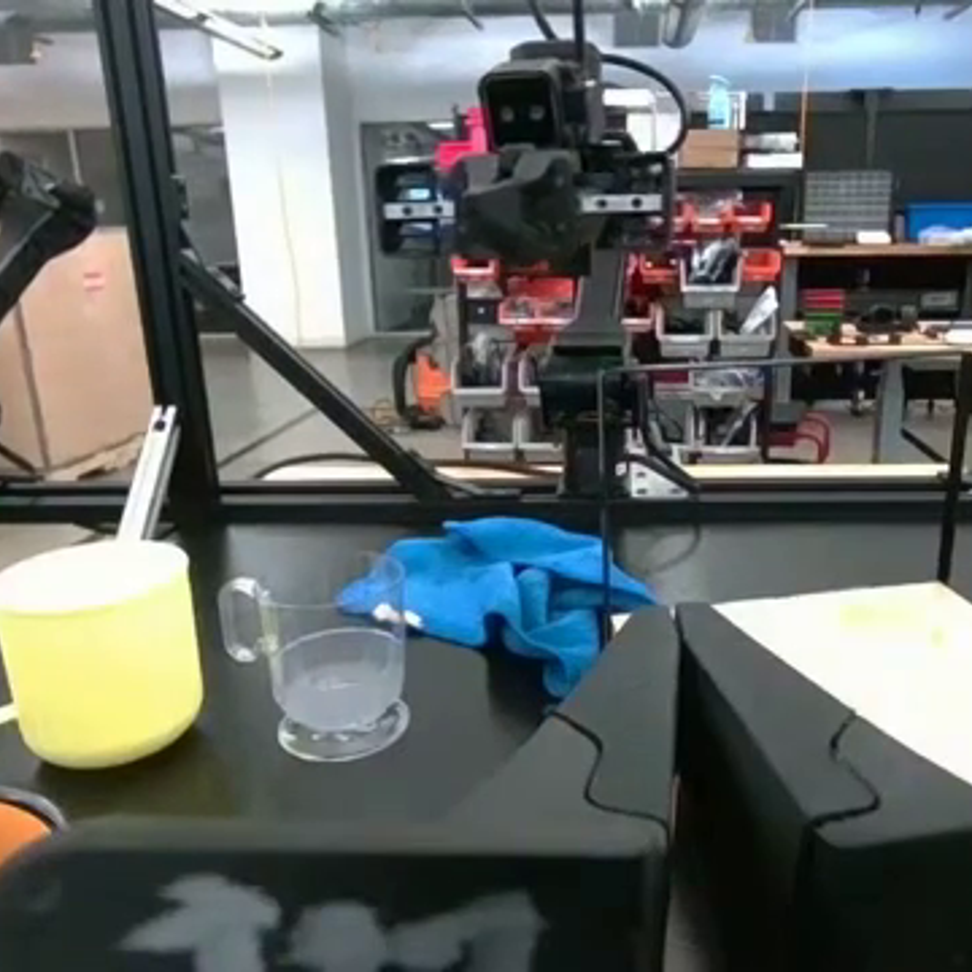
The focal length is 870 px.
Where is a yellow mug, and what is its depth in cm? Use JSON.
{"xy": [90, 616], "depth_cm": 39.1}
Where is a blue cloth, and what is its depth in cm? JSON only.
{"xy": [506, 576], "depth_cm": 57.8}
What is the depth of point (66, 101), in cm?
441.9
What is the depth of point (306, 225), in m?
4.96
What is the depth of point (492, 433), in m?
2.40
